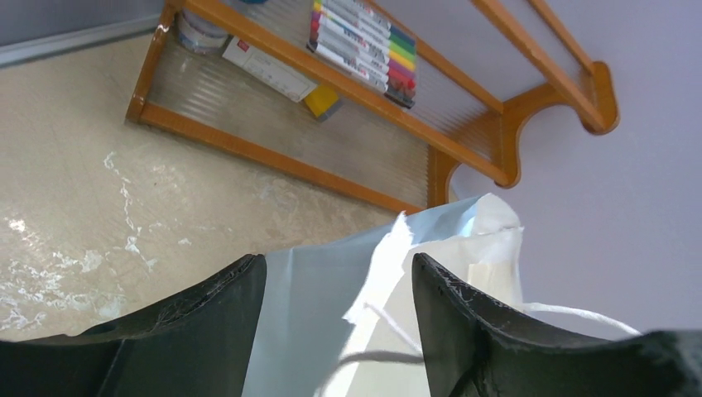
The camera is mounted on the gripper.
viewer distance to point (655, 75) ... 452mm
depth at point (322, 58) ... 343mm
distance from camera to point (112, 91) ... 366mm
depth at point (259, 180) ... 451mm
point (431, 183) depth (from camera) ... 664mm
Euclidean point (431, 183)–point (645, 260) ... 374mm
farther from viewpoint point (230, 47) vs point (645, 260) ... point (645, 260)
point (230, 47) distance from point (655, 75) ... 532mm
